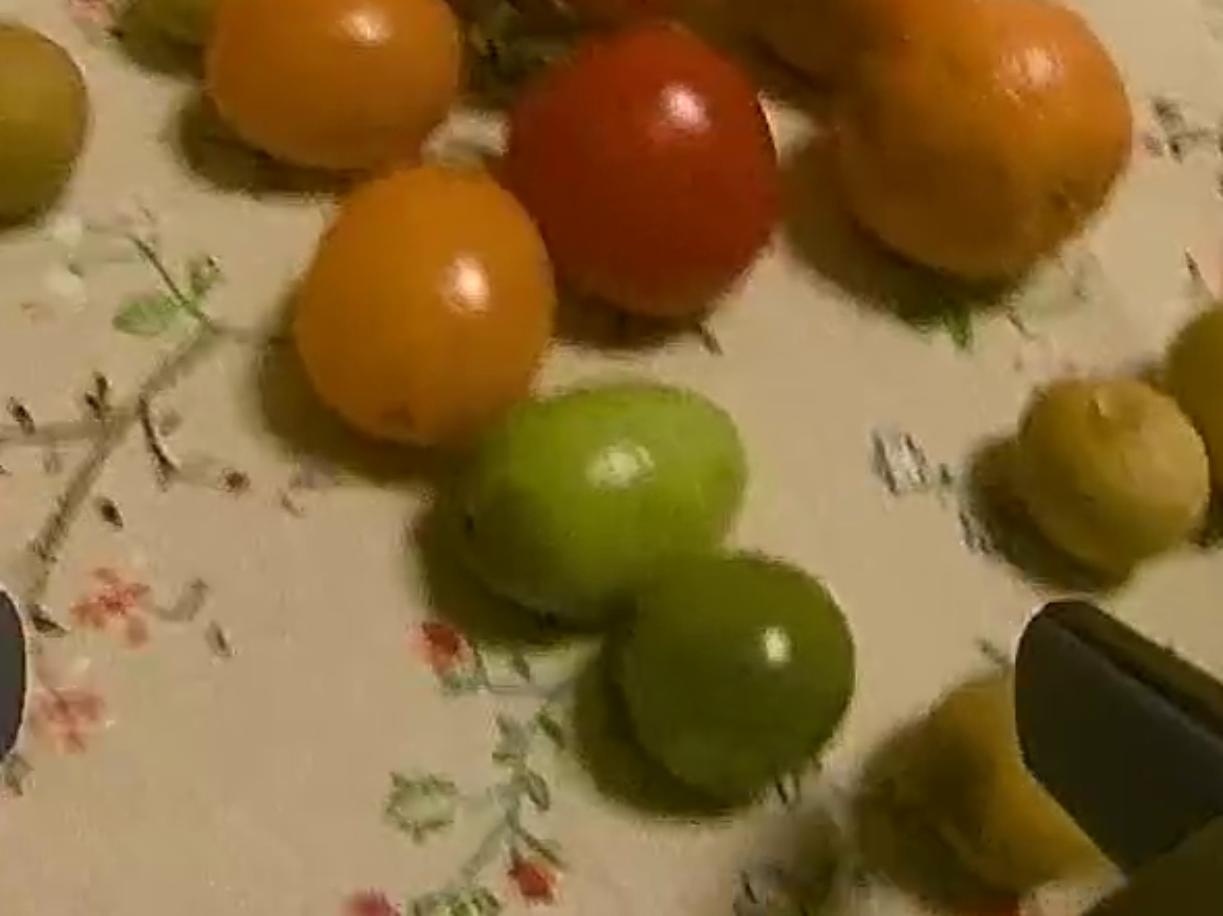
If this image were mirrored top-to-bottom, would the orange @ (987, 133) then be to the left or right of the green tomato @ (734, 659)? right
If you faced the camera, which of your ears, right or left, would be nearer to the orange @ (987, 133)? left
